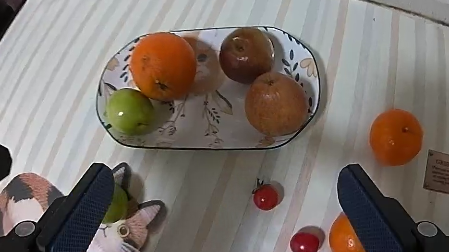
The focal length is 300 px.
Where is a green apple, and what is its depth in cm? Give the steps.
Location: (129, 112)
Edges: (130, 88), (130, 136)
Span in the image = 136 − 88 = 48 px
Real span ≈ 5.5 cm
Depth = focal length × real span ÷ span in the image = 300 × 5.5 ÷ 48 = 34.4 cm
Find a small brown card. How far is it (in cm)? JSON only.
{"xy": [448, 173], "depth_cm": 27.7}
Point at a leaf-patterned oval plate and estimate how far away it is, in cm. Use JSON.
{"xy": [304, 54], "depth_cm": 35.0}
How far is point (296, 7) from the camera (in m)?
0.415
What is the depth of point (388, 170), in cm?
29.6
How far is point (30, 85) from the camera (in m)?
0.435
